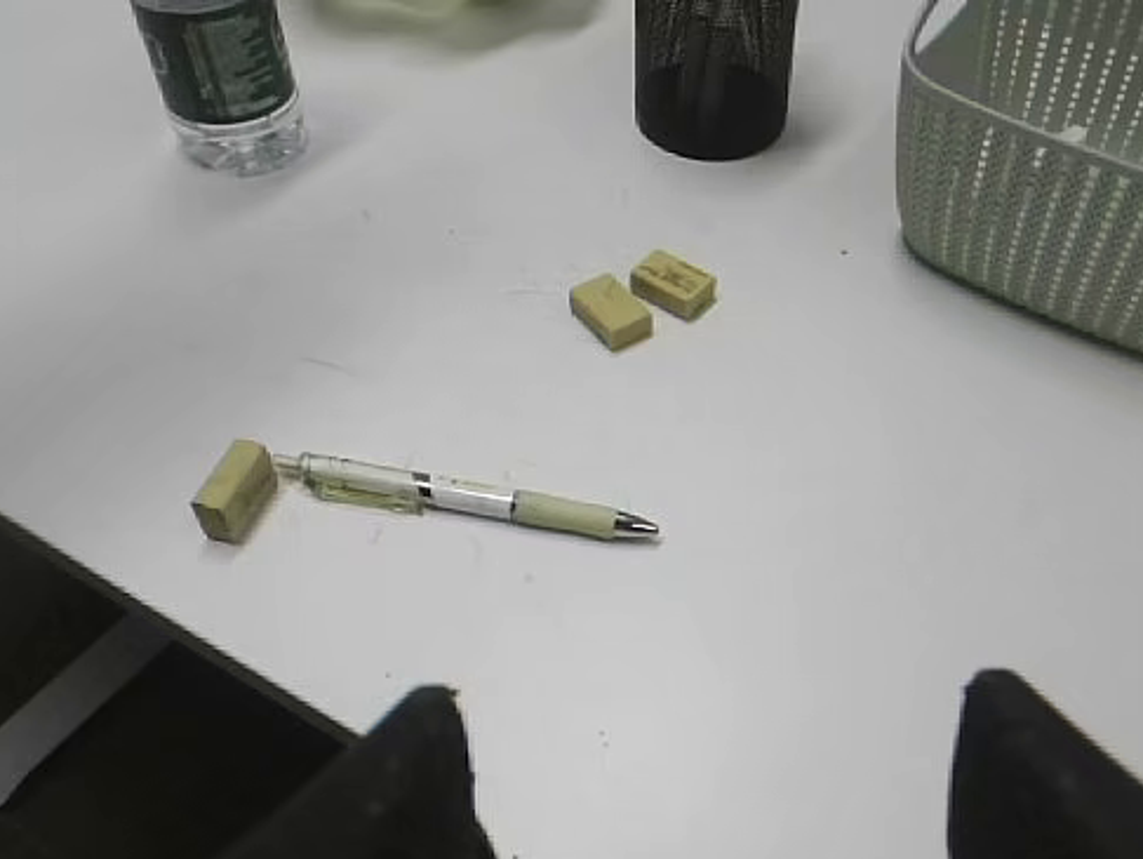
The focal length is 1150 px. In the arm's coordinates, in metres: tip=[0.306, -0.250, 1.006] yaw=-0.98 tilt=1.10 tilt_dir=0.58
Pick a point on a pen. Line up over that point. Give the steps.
Pen: at (478, 497)
Going straight down, the gripper lands: below the picture
Offset right in the picture: about -0.080 m
Offset up in the picture: about 0.220 m
Picture right, in the arm's axes = (cos(yaw), sin(yaw)) = (cos(-0.98), sin(-0.98)) = (0.557, -0.830)
Picture up, in the arm's axes = (-sin(yaw), cos(yaw)) = (0.830, 0.557)
Move = offset right * picture right + offset up * picture up = -0.080 * (0.557, -0.830) + 0.220 * (0.830, 0.557) = (0.138, 0.189) m
New position = tip + move = (0.306, -0.250) + (0.138, 0.189) = (0.444, -0.061) m
Distance to move = sqrt(0.138^2 + 0.189^2) = 0.234 m
Lined up to begin with (within 0.02 m)? 0.234 >= 0.02, so no
